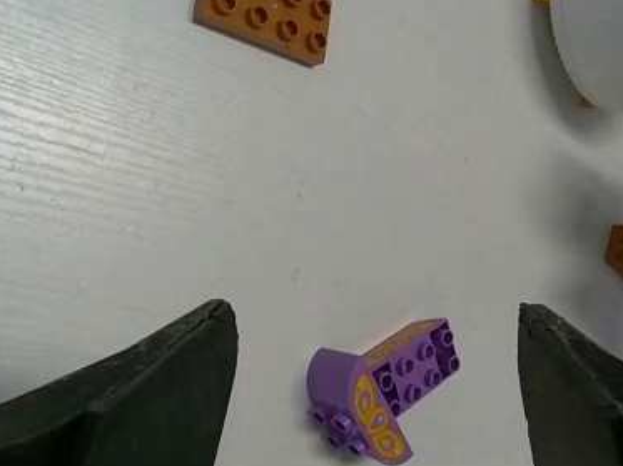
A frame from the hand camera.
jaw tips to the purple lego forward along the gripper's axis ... 5.5 centimetres
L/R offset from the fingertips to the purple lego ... left: 1.2 centimetres
